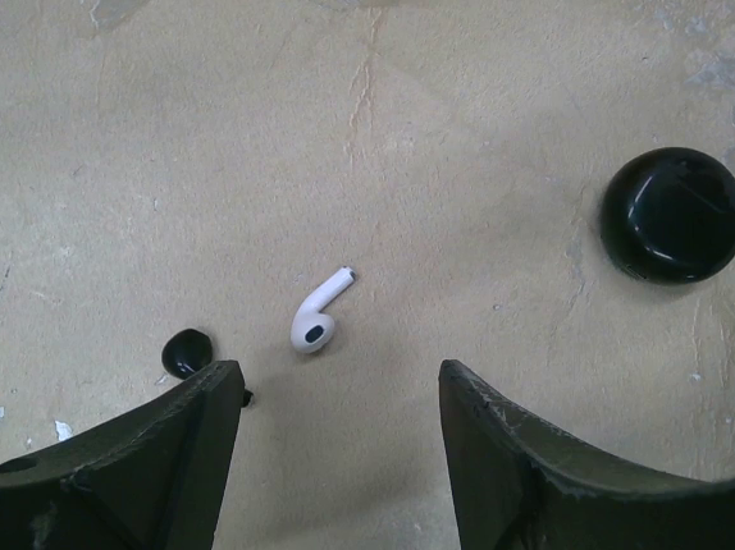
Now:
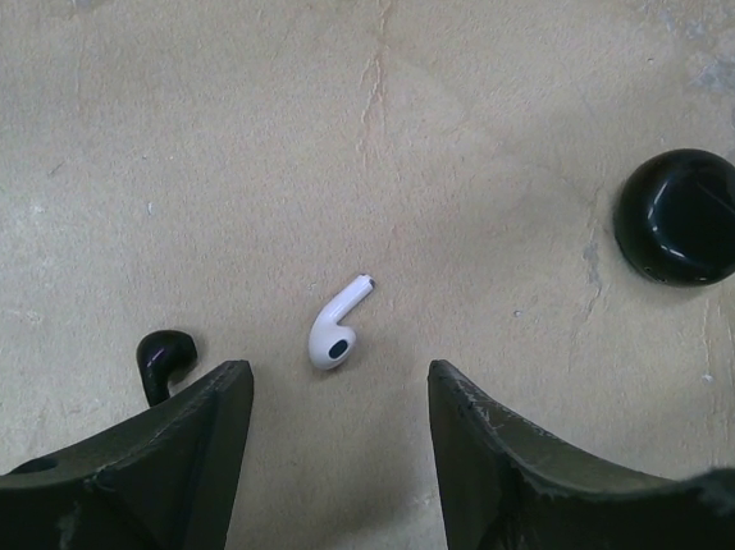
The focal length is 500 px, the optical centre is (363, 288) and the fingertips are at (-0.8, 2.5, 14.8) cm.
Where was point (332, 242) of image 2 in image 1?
[318, 236]
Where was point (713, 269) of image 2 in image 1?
[703, 267]
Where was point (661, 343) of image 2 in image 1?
[646, 341]
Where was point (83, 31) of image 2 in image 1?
[104, 49]
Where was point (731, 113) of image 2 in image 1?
[732, 110]
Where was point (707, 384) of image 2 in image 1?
[695, 383]
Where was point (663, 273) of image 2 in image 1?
[645, 271]
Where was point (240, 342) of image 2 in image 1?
[231, 326]
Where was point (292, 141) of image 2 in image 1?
[284, 144]
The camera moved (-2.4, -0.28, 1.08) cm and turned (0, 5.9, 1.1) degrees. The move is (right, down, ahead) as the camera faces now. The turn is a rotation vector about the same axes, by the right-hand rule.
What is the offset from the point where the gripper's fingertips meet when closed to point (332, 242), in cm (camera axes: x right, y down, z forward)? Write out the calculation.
In image 1: (318, 236)
Lens distortion: small
With the camera's turn undone = (318, 236) rotated by (0, -5.9, -1.1) degrees = (264, 237)
Shift in x = 264 − 332 = -68 px
Pixels from centre = 264 − 363 = -99 px
Depth = (focal length × move right − pixels from centre × move ahead) / shift = (500 × (-2.4) − (-99) × 1.08) / (-68) = (-1200 − (-106.92)) / (-68) = -1093.08 / (-68) = 16.1 cm
Right of the camera = (x − centre x) × depth / focal length = (332 − 363) × 16.1 / 500 = -1.0 cm
Down from the camera = (y − centre y) × depth / focal length = (242 − 288) × 16.1 / 500 = -1.5 cm
From the fingertips = (right, down, depth) − fingertips = (-1.0, -1.5, 16.1) − (-0.8, 2.5, 14.8) = (-0.2, -4.0, 1.3) cm
Would closing now pinch that exact spot? no
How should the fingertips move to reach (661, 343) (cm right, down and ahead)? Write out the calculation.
In image 1: (646, 341)
Lens distortion: small
With the camera's turn undone = (646, 341) rotated by (0, -5.9, -1.1) degrees = (582, 334)
Shift in x = 582 − 661 = -79 px
Pixels from centre = 582 − 363 = 219 px
Depth = (focal length × move right − pixels from centre × move ahead) / shift = (500 × (-2.4) − 219 × 1.08) / (-79) = (-1200 − 236.52) / (-79) = -1436.52 / (-79) = 18.2 cm
Right of the camera ≈ 11.0 cm
Down from the camera ≈ 2.0 cm
From the fingertips = (right, down, depth) − fingertips = (11.0, 2.0, 18.2) − (-0.8, 2.5, 14.8) = (11.8, -0.5, 3.4) cm
Would closing now pinch that exact spot? no
